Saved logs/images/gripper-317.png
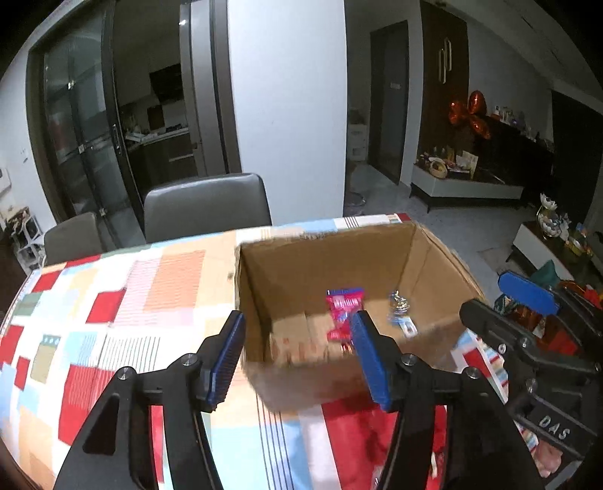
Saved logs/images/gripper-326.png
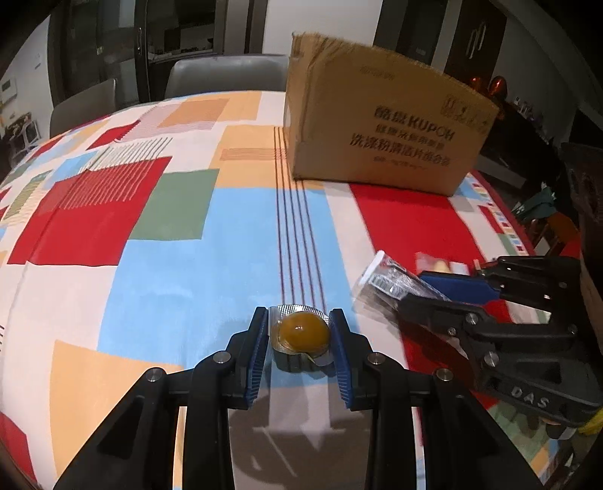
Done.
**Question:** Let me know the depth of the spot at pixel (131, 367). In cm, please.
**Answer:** 10.7cm

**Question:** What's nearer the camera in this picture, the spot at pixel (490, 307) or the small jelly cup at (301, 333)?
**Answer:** the small jelly cup at (301, 333)

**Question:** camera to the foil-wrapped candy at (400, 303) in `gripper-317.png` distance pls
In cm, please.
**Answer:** 33.3cm

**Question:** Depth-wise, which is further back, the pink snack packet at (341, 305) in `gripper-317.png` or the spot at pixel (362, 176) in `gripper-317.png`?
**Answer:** the spot at pixel (362, 176) in `gripper-317.png`

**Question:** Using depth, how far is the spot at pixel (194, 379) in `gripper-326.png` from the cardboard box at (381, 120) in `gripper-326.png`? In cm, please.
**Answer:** 23.6cm

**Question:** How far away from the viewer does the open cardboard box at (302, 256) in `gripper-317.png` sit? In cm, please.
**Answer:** 27.4cm

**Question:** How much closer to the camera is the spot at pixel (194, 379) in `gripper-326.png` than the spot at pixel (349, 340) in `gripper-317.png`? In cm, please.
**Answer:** 24.2cm

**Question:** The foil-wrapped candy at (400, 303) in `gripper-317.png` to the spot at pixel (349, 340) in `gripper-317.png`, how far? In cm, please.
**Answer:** 10.1cm

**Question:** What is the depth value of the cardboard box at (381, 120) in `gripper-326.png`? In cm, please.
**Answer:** 18.3cm

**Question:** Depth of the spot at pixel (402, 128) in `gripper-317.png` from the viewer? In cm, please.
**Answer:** 222.0cm

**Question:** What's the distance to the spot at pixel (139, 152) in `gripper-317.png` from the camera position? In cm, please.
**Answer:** 245.2cm

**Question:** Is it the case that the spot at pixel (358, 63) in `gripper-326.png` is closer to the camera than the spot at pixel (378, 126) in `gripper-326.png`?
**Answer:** yes

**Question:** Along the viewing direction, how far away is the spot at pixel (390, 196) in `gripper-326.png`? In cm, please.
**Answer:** 24.8cm

